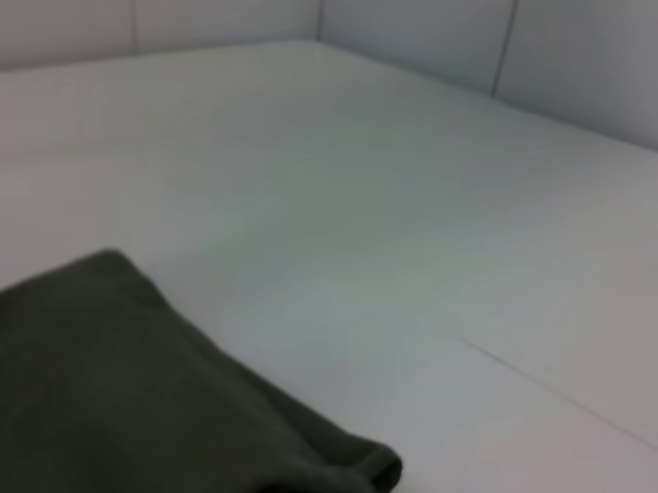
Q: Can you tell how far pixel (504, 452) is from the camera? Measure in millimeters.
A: 324 millimeters
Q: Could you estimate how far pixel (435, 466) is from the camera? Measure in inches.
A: 12.2 inches
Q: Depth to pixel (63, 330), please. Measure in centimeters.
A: 36.0 centimeters
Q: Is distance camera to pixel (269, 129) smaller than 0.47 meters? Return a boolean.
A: False
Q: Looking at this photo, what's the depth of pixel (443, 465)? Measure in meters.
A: 0.310 meters
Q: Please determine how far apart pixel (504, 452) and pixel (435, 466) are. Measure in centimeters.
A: 4.1 centimeters
